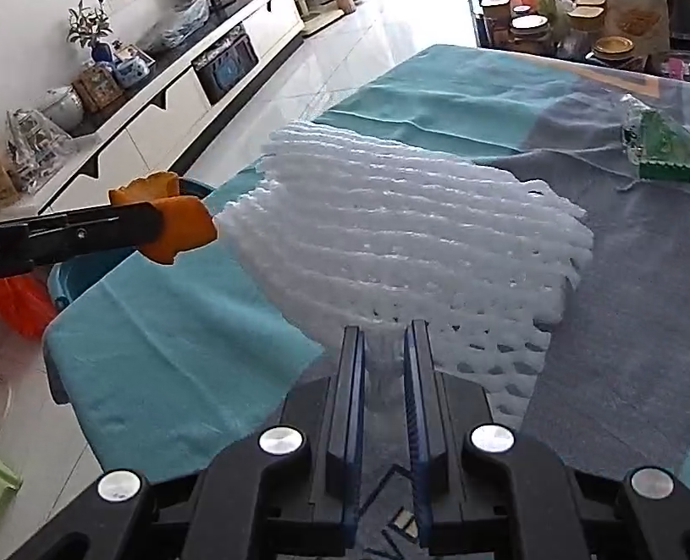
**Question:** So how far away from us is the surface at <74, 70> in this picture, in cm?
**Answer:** It's 177.9 centimeters away.

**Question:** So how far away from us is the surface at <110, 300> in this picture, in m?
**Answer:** Depth: 0.321 meters.

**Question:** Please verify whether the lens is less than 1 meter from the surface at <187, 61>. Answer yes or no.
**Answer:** no

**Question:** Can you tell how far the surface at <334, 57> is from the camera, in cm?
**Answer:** 240.8 centimeters or so.

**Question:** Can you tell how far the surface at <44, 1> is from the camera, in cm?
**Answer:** 158.7 centimeters.

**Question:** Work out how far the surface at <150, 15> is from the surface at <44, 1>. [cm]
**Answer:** roughly 60.7 centimeters

